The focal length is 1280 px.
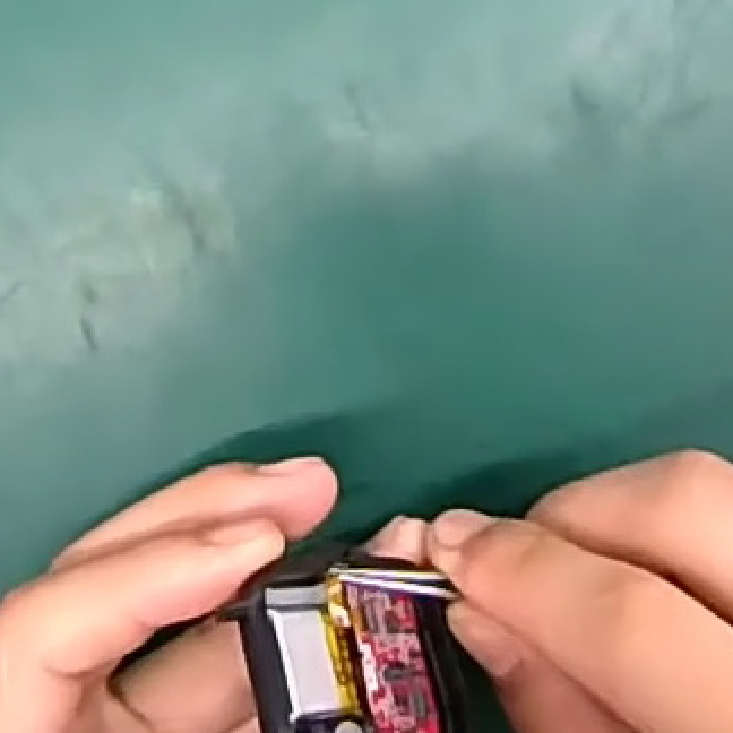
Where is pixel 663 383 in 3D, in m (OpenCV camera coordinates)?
(0.064, 0.003, 0.281)

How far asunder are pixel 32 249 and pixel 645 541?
139 mm

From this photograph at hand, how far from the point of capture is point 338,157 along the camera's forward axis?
27.3 centimetres

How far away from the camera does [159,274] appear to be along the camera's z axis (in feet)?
0.895

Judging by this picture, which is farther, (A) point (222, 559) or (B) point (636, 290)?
(B) point (636, 290)

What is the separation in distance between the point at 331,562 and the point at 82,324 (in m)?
0.084

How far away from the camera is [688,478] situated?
0.219 metres

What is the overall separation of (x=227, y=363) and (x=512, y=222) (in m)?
0.069

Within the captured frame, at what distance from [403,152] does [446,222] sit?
18mm

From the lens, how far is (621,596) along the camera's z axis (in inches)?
8.30

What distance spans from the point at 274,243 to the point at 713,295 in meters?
0.095

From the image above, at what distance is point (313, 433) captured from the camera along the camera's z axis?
0.280 metres

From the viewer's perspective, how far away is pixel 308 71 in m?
0.270

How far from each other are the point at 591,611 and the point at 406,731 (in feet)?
0.129

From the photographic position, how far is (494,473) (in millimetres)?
285

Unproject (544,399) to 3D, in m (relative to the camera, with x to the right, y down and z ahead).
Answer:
(0.038, 0.007, 0.282)

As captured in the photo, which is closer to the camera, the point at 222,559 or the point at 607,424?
the point at 222,559

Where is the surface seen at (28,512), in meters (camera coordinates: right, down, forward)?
(-0.074, 0.032, 0.279)

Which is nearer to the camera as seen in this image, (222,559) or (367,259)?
(222,559)

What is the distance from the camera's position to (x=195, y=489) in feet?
0.753

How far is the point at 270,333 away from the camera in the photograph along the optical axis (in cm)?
27.7
